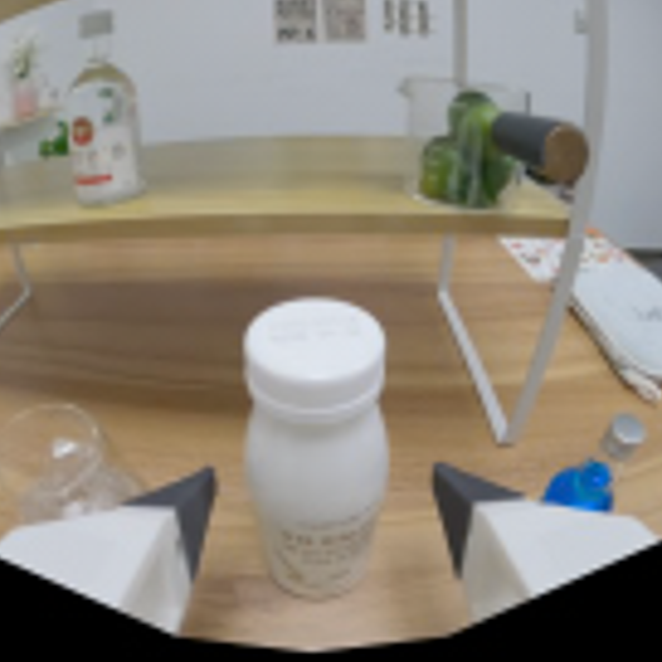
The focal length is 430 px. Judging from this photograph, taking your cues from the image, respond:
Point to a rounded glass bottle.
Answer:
(99,133)

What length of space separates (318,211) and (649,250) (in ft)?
9.898

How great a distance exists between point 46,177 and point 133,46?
1899 millimetres

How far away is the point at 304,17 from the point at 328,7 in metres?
0.121

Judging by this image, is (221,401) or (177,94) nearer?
(221,401)

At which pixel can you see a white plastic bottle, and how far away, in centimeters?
[318, 450], 11.2 centimeters

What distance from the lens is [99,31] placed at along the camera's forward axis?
140 mm

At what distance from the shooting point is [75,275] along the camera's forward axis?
18.15 inches

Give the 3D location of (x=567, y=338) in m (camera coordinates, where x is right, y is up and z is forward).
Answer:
(0.225, -0.014, 0.362)

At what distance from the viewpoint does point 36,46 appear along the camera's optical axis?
92.7 cm

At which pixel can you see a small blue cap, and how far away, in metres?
(581, 484), 0.163 metres

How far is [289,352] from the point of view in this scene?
104mm

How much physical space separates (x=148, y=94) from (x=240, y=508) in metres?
2.059

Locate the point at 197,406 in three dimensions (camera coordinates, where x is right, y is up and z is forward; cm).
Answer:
(-9.6, -5.7, 29.7)

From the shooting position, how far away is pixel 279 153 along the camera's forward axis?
26.9cm

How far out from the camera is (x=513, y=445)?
0.265 meters

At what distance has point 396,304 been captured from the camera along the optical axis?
0.416 meters

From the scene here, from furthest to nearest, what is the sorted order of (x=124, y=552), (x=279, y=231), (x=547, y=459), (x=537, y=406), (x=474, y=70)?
1. (x=474, y=70)
2. (x=537, y=406)
3. (x=547, y=459)
4. (x=279, y=231)
5. (x=124, y=552)

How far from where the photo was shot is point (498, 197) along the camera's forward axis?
171mm

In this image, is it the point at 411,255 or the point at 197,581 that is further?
the point at 411,255

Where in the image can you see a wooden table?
[255,391]
